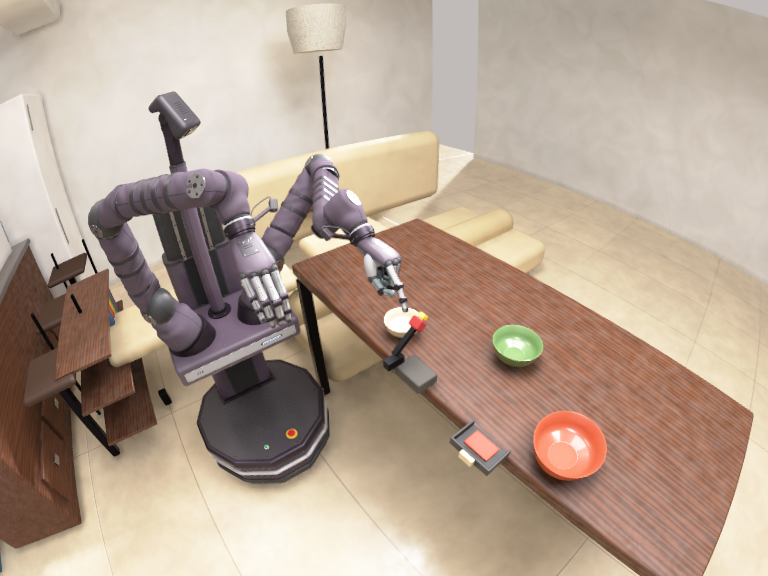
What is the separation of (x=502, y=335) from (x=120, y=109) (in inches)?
126.97

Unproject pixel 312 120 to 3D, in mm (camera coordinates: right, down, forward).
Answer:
(-725, -1699, 3430)

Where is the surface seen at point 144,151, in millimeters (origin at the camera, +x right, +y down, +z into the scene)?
(-2058, -1173, 2554)

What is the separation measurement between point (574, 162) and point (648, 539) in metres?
4.719

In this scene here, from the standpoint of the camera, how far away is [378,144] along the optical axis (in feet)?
9.125

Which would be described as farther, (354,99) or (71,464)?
(354,99)

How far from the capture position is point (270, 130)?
3215 millimetres

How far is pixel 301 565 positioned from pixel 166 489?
0.758 m

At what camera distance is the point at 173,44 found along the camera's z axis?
225.0cm

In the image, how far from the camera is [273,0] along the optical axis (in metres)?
2.541

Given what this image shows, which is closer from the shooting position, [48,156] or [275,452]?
[275,452]

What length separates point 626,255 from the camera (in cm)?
302.0

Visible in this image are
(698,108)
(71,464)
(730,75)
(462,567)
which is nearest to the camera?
(462,567)

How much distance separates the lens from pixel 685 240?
3.318 metres

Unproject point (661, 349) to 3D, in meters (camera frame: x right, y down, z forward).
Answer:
(1.899, 0.421, 2.002)

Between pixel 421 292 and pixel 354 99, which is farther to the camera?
pixel 354 99

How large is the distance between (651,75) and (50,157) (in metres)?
5.834

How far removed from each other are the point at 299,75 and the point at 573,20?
11.118 ft

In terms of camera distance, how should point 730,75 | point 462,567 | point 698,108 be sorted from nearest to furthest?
point 462,567, point 730,75, point 698,108

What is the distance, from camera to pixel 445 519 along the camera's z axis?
1310mm

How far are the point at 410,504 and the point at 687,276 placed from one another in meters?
3.276

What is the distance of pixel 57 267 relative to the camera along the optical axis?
1.805 m

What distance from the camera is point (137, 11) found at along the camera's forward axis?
1898mm
